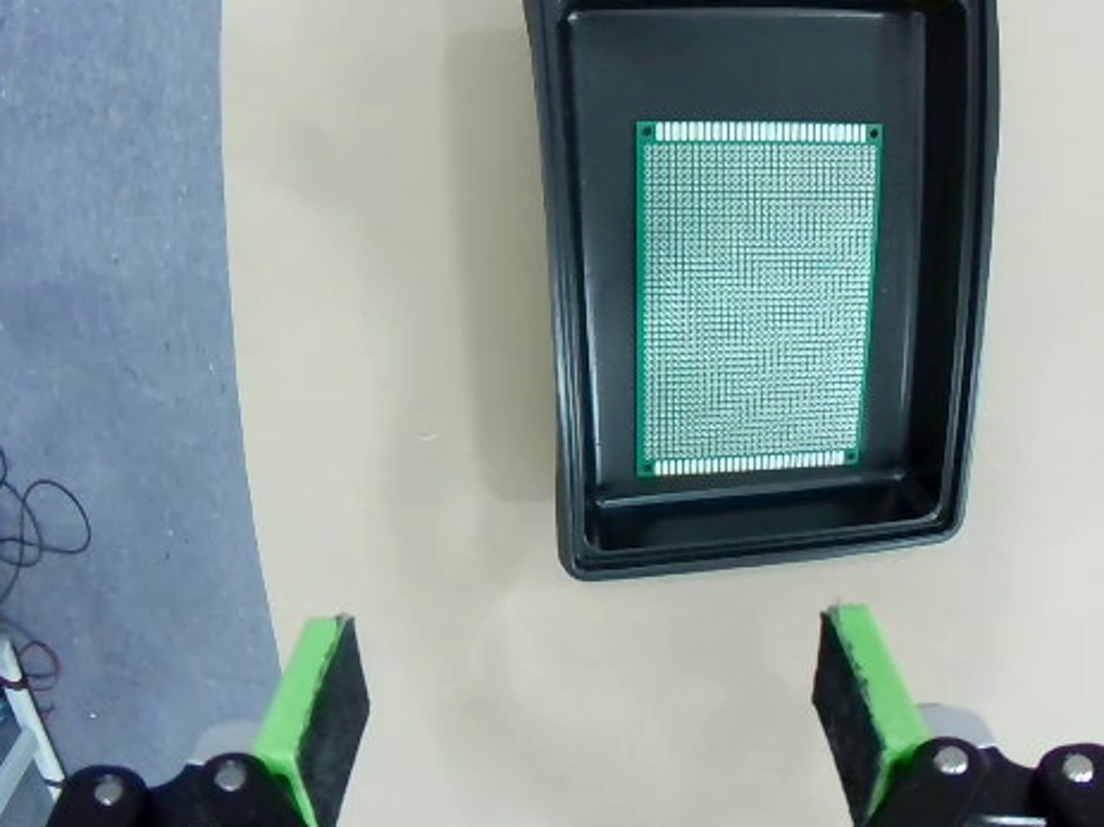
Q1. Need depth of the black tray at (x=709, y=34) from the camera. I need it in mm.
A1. The camera is 244 mm from the black tray at (x=709, y=34).

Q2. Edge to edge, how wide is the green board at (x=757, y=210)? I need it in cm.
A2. My estimate is 7.9 cm.

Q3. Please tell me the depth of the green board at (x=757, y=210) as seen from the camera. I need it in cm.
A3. The camera is 26.4 cm from the green board at (x=757, y=210).

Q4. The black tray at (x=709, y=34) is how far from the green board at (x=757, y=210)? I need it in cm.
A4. Straight line: 5.7 cm.

